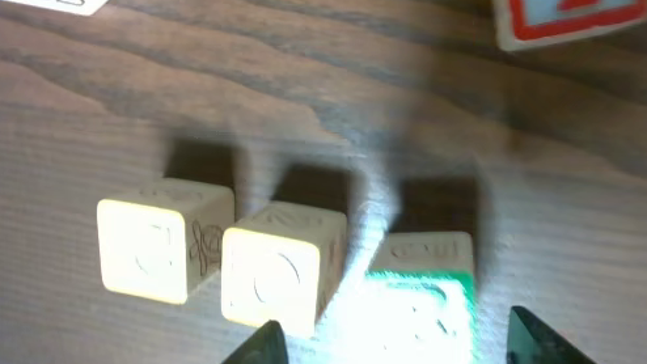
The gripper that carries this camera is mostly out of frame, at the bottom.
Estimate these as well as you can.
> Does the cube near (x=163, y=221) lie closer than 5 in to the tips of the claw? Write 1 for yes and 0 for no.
1
